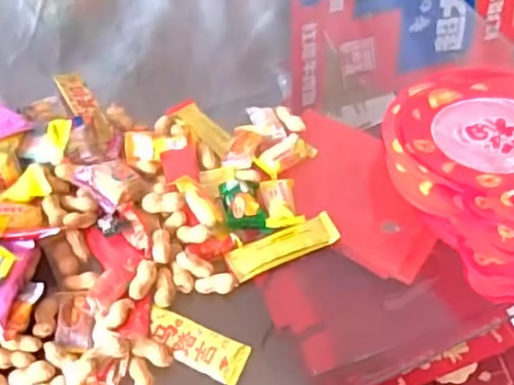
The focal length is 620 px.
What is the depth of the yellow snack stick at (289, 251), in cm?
55.4
